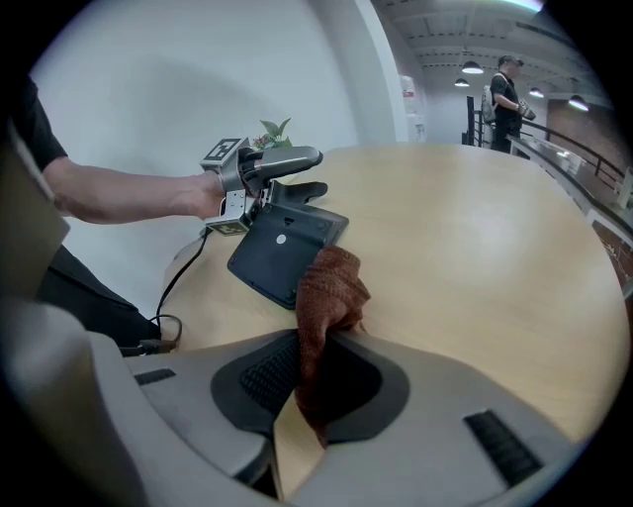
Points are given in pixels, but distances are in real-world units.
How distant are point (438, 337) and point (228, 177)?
0.893ft

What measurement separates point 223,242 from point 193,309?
0.180 m

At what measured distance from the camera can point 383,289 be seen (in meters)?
0.136

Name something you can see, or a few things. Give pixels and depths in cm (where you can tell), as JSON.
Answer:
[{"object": "rust-brown cloth", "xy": [331, 290], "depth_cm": 10.0}, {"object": "calculator", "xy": [284, 251]}]

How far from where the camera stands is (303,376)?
8.9cm

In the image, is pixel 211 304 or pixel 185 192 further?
pixel 211 304

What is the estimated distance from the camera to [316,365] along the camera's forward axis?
3.50 inches

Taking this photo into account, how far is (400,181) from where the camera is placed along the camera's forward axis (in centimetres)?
27.3

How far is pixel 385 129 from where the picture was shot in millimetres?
890

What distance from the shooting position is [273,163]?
0.559 ft

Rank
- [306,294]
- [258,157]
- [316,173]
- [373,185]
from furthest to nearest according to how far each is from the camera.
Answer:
[316,173]
[373,185]
[258,157]
[306,294]

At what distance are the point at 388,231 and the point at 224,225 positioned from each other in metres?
0.220

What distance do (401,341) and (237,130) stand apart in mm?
707

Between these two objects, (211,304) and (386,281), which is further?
(211,304)

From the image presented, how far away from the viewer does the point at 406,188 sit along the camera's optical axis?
247 millimetres

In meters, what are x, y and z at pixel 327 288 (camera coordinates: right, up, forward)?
(0.008, -0.025, 0.100)

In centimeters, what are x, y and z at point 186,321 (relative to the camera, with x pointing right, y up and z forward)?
(-21.5, -11.4, 18.8)

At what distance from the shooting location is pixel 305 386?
8.8cm
